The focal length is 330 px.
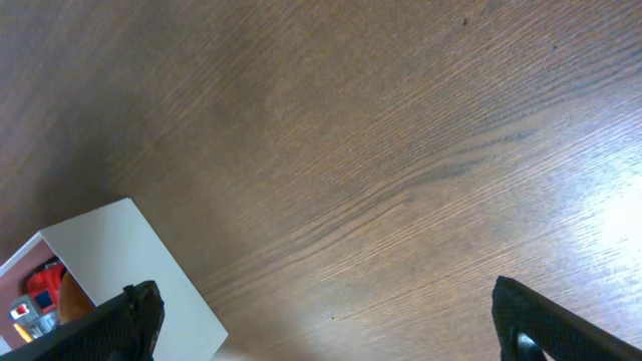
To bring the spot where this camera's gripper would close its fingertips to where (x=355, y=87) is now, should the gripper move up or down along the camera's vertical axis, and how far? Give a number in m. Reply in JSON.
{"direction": "up", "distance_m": 0.108}

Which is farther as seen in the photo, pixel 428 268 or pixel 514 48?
pixel 428 268

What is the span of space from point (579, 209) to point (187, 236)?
0.351 m

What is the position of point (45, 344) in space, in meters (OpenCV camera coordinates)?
(-0.053, 0.032, 0.062)

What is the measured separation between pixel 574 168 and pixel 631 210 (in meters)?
0.047

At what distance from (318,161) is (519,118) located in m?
0.156

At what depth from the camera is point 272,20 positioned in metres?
0.265

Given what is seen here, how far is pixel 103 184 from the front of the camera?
363 millimetres

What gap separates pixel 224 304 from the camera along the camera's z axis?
1.168 feet

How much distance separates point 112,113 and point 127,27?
0.288 ft

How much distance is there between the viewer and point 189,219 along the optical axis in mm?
341

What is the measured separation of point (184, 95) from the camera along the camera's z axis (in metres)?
0.306

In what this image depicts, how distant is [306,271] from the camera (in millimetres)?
315

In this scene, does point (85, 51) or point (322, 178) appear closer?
point (322, 178)

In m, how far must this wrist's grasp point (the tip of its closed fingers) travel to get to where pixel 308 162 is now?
0.198

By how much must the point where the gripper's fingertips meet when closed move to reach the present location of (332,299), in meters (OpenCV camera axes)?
(0.014, 0.082, 0.220)

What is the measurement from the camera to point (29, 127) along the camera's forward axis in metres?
0.375

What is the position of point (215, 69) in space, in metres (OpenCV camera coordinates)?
(-0.092, -0.098, 0.290)

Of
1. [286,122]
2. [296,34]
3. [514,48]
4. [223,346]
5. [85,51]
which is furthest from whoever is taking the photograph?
[223,346]

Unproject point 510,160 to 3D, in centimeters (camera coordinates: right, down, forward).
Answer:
(14.3, -1.4, 24.1)

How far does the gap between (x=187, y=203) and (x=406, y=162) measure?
223 millimetres

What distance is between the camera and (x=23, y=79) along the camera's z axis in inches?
14.13

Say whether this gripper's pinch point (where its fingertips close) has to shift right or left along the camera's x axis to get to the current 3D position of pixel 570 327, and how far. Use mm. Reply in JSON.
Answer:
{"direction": "right", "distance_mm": 51}

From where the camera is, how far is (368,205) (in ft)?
0.921

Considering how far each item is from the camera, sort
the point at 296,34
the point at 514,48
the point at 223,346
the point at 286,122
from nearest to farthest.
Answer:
the point at 514,48 → the point at 296,34 → the point at 286,122 → the point at 223,346

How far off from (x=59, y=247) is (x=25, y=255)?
0.198 ft

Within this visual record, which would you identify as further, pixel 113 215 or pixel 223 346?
pixel 223 346
